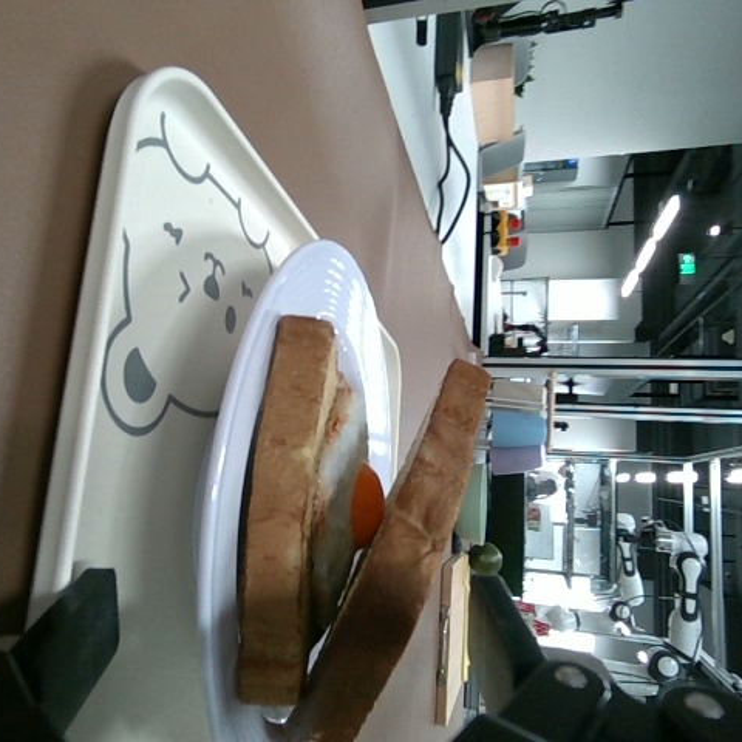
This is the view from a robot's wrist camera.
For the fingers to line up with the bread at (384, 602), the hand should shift 26 mm right.
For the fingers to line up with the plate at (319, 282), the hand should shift 6 mm right.
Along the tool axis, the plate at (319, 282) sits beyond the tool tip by 79 mm.
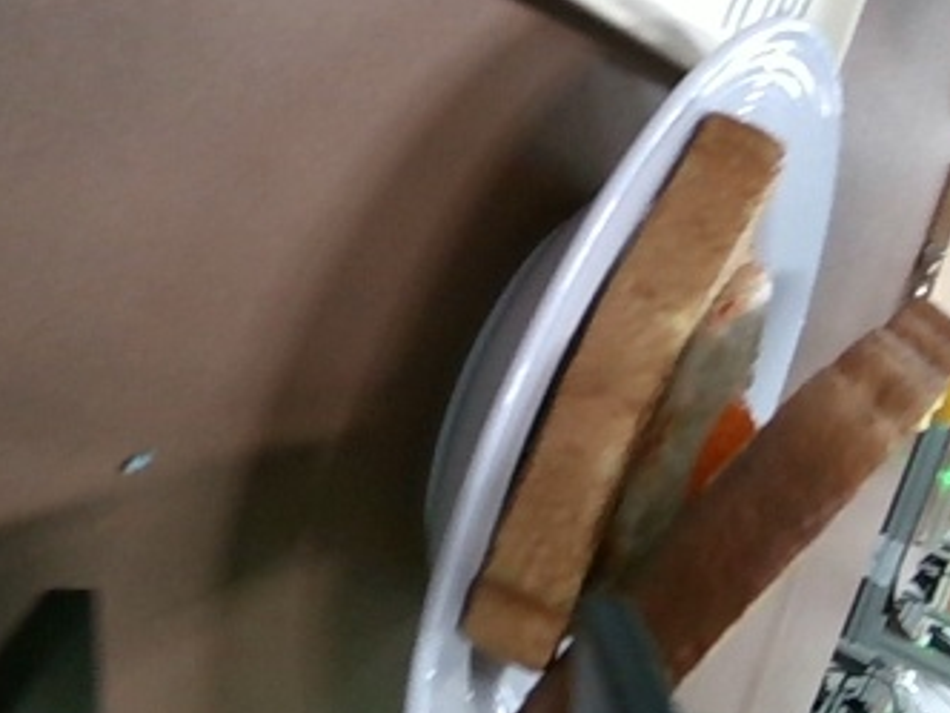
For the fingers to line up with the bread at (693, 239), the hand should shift 67 mm right.
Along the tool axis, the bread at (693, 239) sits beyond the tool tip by 61 mm.
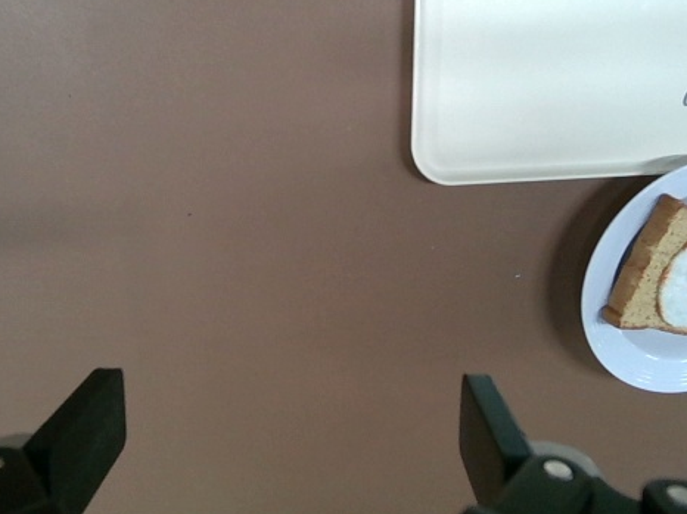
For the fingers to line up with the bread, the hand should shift 273 mm right.
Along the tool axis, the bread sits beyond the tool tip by 298 mm.
